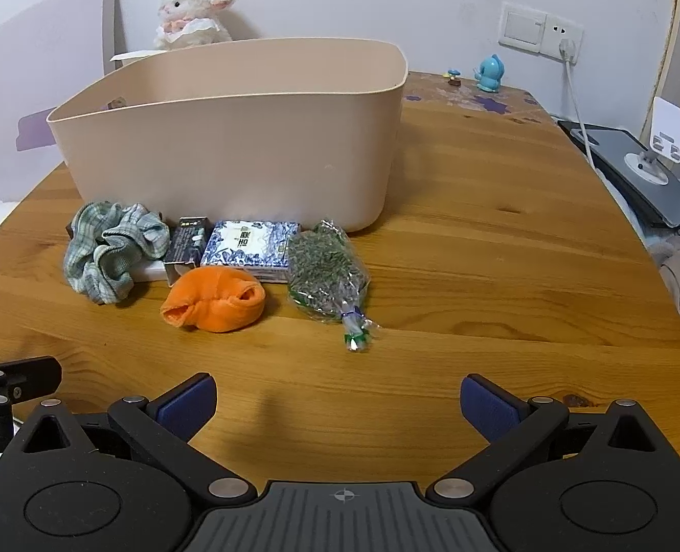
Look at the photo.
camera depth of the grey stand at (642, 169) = 20.1 inches
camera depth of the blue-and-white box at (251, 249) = 10.0 inches
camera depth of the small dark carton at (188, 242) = 10.1 inches
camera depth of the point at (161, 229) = 10.1 inches
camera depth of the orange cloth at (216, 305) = 8.8 inches
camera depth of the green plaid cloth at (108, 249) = 8.6 inches
